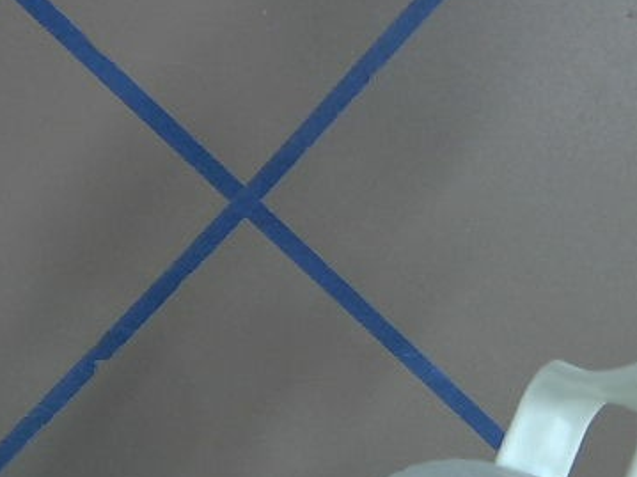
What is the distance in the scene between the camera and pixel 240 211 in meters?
0.381

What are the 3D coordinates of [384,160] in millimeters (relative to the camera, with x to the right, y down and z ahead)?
(30, -36, 386)

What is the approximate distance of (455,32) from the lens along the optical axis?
38.3cm

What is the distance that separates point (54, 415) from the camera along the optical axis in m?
0.381

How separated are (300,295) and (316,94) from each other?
0.093 m

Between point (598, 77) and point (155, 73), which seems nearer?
point (155, 73)

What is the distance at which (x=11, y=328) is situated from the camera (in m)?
0.374

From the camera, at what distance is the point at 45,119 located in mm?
365

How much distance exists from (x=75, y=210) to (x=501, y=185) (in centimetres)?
19.8

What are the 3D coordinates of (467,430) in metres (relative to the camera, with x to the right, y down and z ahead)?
(0.073, 0.094, 0.407)

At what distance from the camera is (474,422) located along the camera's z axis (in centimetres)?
40.7

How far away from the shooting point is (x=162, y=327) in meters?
0.383

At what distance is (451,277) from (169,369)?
0.141 m

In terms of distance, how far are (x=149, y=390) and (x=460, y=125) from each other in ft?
0.629

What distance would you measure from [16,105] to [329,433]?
210 mm

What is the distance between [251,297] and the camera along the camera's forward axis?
1.267 feet

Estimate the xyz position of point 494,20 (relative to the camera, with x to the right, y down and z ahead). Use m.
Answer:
(0.080, -0.099, 0.384)

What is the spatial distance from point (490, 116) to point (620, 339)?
128 millimetres

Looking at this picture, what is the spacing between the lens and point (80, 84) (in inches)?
14.38
